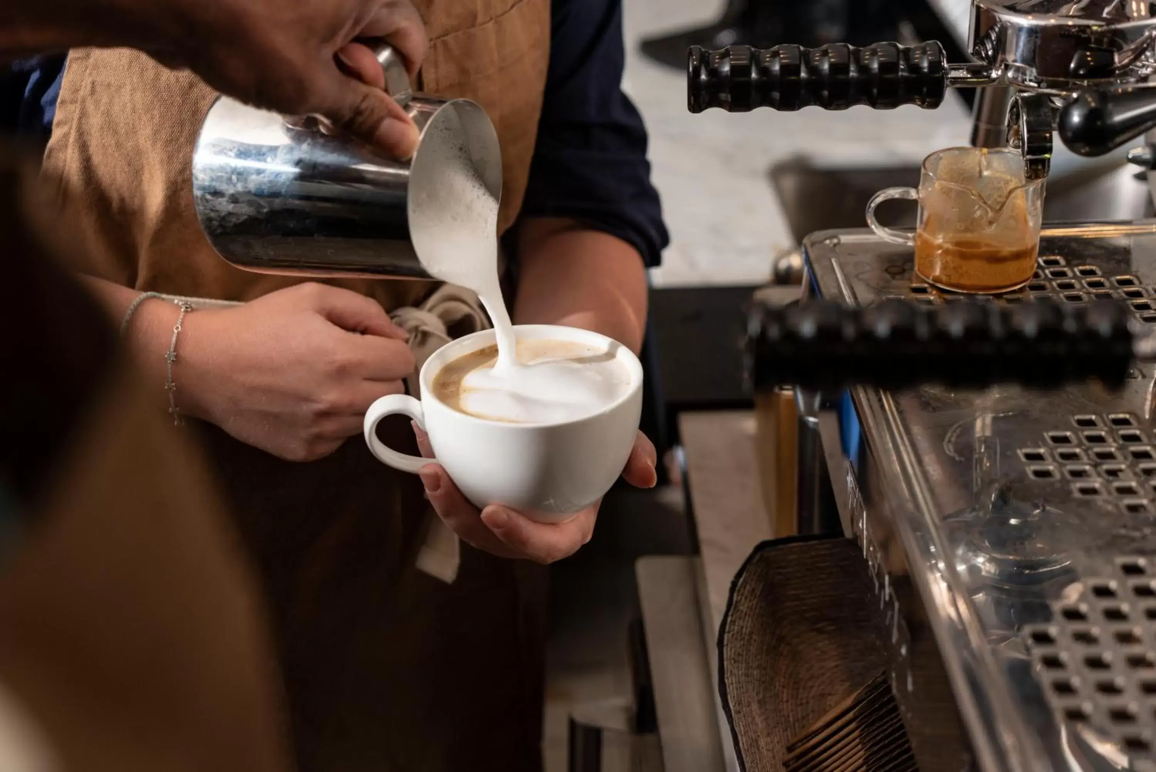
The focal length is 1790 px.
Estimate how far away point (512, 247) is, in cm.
101.3
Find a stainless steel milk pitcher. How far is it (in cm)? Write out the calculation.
Location: (327, 184)
Opposite edges: (198, 207), (501, 154)
Size in pixels = √((501 − 198)² + (207 − 154)²) = 308 px
True size ≈ 12.8 cm
Distance from the camera = focal length × true size / size in pixels = 1790 × 12.8 / 308 = 74.4 cm
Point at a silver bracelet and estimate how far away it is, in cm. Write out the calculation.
Location: (171, 362)
Opposite edges: (173, 424), (179, 302)
Size in pixels = √((179 − 173)² + (424 − 302)²) = 122 px
True size ≈ 5.7 cm
Distance from the camera = focal length × true size / size in pixels = 1790 × 5.7 / 122 = 83.6 cm
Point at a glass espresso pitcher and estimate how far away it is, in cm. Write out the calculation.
Location: (971, 219)
Opposite edges: (872, 200), (1038, 233)
Size in pixels = √((1038 − 872)² + (233 − 200)²) = 169 px
True size ≈ 7.6 cm
Distance from the camera = focal length × true size / size in pixels = 1790 × 7.6 / 169 = 80.5 cm
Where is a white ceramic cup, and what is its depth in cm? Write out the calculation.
Location: (519, 449)
Opposite edges: (367, 431), (632, 442)
Size in pixels = √((632 − 367)² + (442 − 431)²) = 265 px
True size ≈ 11.1 cm
Distance from the camera = focal length × true size / size in pixels = 1790 × 11.1 / 265 = 75.0 cm
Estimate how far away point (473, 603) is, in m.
1.021
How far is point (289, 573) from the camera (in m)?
0.936
